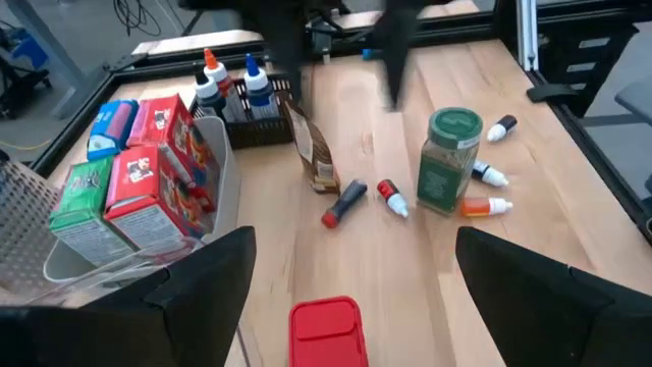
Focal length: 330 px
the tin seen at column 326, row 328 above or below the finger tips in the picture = below
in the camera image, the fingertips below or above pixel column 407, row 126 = below
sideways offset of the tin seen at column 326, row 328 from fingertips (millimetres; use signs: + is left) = +12
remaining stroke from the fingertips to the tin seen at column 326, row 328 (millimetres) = 73
